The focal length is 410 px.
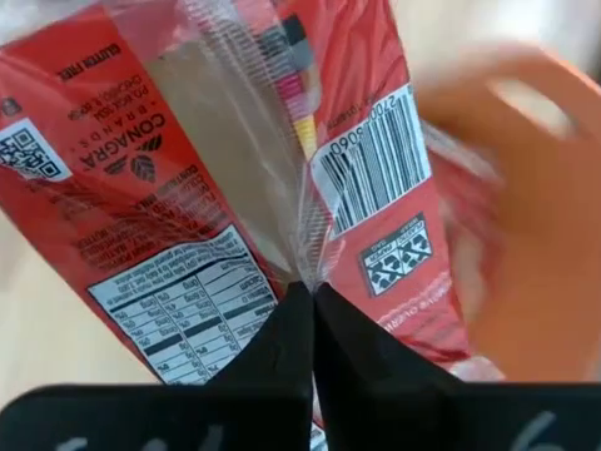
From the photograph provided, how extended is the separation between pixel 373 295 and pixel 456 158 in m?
0.156

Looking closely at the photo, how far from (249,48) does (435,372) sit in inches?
3.50

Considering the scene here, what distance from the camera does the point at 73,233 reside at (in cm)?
10.6

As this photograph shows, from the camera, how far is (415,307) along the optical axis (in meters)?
0.148

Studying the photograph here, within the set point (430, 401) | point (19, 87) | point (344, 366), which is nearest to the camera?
point (430, 401)

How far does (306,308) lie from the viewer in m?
0.087

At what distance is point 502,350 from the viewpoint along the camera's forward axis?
29.4 cm

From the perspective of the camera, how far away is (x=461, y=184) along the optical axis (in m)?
0.270

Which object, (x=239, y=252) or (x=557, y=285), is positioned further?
(x=557, y=285)

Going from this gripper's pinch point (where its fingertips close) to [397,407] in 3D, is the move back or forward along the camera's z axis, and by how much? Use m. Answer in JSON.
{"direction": "back", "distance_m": 0.058}

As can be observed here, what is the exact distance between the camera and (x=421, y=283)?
14.6cm

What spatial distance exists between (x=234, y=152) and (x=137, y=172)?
1.05 inches

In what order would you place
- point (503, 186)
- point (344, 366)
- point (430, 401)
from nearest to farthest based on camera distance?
1. point (430, 401)
2. point (344, 366)
3. point (503, 186)

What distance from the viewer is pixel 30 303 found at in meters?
0.210

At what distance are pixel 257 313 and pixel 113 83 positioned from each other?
7.5 cm

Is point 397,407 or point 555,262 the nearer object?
point 397,407

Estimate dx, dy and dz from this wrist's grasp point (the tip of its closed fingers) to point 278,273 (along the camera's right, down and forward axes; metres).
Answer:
(-0.011, -0.005, 0.012)

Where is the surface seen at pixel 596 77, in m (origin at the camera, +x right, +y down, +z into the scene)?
(0.241, -0.121, 0.342)

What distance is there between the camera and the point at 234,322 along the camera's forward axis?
12.4cm

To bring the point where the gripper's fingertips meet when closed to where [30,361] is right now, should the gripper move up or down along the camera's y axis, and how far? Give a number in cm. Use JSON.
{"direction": "down", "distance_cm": 5.7}

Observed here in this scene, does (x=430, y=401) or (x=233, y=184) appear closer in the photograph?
(x=430, y=401)

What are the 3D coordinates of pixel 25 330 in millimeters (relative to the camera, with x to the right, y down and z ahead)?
(-150, 57, 212)

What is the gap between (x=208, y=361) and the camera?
125 mm

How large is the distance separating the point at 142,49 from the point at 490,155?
0.228m

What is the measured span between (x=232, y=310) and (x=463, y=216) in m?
0.208

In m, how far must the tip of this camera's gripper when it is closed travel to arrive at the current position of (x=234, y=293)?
0.027

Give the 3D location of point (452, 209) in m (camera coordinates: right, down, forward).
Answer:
(0.101, -0.010, 0.276)
